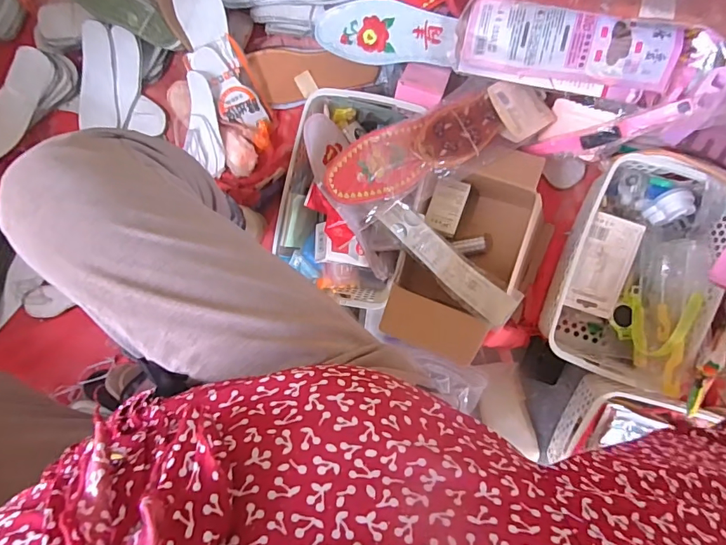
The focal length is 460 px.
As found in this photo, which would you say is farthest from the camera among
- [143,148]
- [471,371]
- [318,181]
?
[471,371]

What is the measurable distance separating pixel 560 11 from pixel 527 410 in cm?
58.9

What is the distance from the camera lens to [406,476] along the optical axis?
0.685 feet

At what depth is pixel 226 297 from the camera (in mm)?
327

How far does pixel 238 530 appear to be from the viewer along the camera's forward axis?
0.188 meters

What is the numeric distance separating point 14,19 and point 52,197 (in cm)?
70.3

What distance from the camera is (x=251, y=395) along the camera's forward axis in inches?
9.54

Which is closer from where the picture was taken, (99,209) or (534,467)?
(534,467)

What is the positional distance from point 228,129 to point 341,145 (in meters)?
0.210

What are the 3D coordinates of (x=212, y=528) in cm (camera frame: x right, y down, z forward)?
(-5.8, 9.9, 17.4)

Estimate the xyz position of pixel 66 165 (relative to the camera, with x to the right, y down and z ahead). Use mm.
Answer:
(-201, -72, 299)

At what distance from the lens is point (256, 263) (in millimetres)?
355

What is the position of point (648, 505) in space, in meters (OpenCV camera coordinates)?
(0.135, 0.111, 0.223)

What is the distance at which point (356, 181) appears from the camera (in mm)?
621

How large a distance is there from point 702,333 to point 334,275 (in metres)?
0.514

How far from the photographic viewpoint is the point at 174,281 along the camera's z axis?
1.037 ft

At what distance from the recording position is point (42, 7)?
73.9cm

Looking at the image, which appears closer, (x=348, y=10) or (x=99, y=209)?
(x=99, y=209)

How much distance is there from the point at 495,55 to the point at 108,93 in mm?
622

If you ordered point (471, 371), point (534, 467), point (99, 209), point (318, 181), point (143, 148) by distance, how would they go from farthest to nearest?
point (471, 371) → point (318, 181) → point (143, 148) → point (99, 209) → point (534, 467)

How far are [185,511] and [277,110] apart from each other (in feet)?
2.232

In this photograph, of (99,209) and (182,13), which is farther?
(182,13)

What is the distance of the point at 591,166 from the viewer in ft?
2.400
